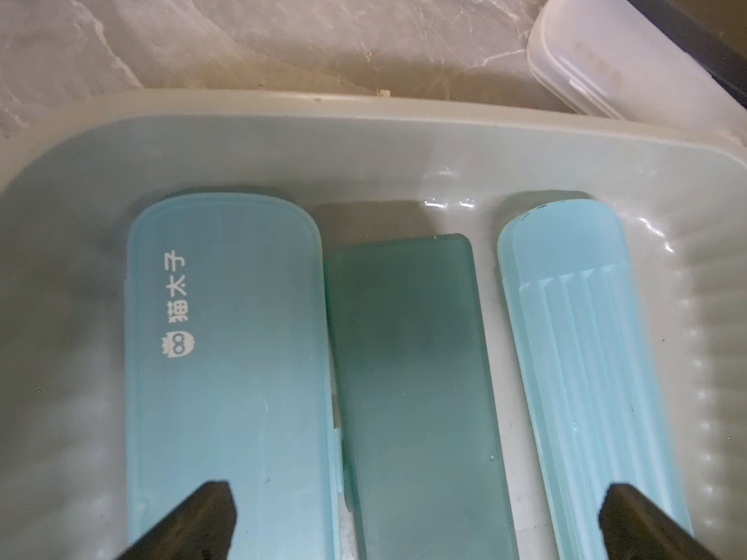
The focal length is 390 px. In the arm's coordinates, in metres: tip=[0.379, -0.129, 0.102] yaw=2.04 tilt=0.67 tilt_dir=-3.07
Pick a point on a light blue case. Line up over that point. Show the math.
Light blue case: at (591, 388)
Where the gripper would land: (359, 437)
Error right in the picture: about 0.119 m
Error up in the picture: about 0.015 m
Picture right, in the arm's axes = (cos(yaw), sin(yaw)) = (cos(2.04), sin(2.04)) = (-0.452, 0.892)
Picture up, in the arm's axes = (-sin(yaw), cos(yaw)) = (-0.892, -0.452)
Move = error right * picture right + error up * picture up = 0.119 * (-0.452, 0.892) + 0.015 * (-0.892, -0.452) = (-0.067, 0.099) m
Target = tip + move = (0.379, -0.129) + (-0.067, 0.099) = (0.312, -0.030) m
Length of the move = sqrt((-0.067)^2 + 0.099^2) = 0.120 m
Lined up before moving (within 0.02 m)? 0.120 >= 0.02, so no
